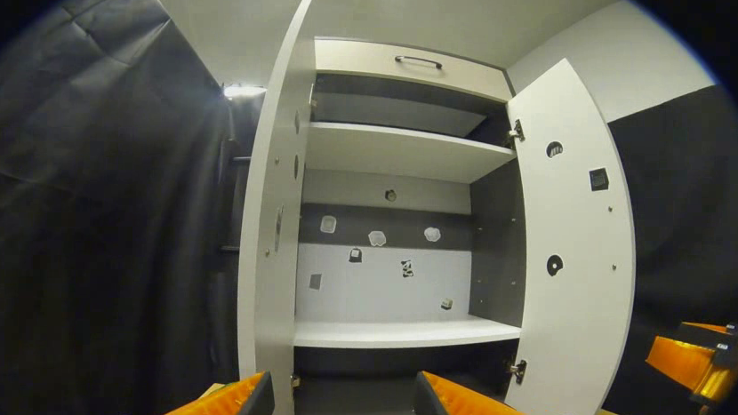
Camera distance of point 223,139? In m, please. 1.030 m.
Is it point 423,168 or point 578,195 that's farther from the camera? Point 423,168.
For the log: distance between point 578,195 and point 423,168? In m, please. 0.407 m.
What distance separates point 197,263 from the camera? In m, please. 0.818 m.
